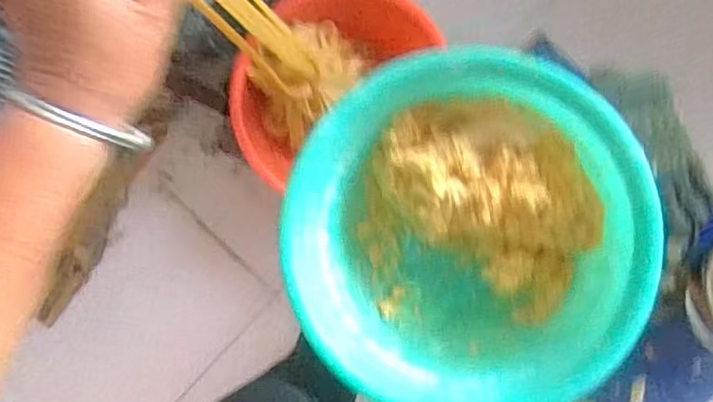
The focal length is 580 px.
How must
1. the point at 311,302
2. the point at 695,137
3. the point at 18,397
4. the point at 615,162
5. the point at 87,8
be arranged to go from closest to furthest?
1. the point at 87,8
2. the point at 615,162
3. the point at 311,302
4. the point at 695,137
5. the point at 18,397

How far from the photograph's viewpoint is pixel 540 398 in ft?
2.131

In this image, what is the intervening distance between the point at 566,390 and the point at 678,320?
230mm

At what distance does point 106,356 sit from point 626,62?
1.266 meters

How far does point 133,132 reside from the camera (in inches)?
13.18

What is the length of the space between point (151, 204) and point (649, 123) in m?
1.065

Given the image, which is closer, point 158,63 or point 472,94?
point 158,63

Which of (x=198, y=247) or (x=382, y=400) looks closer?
(x=382, y=400)

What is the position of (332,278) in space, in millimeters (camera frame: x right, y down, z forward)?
(-31, 101, 761)

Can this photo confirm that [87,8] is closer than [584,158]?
Yes

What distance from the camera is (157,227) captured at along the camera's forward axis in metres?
1.387

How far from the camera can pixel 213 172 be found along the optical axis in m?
1.335

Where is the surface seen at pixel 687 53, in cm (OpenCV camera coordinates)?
(52.8, -23.5, 91.0)

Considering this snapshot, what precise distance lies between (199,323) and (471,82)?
3.058ft

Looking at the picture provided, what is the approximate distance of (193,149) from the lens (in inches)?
52.67

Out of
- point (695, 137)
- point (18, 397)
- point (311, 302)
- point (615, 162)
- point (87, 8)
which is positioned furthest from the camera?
point (18, 397)

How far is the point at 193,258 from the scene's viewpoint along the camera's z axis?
1380mm

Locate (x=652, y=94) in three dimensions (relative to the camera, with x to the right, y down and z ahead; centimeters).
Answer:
(39.2, -14.1, 75.7)

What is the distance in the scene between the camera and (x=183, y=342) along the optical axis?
4.488 ft

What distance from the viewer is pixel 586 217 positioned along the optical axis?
0.695 m

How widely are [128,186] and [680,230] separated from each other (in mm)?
1139

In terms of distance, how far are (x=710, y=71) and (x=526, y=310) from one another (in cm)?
48.0

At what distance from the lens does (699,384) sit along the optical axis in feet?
2.416
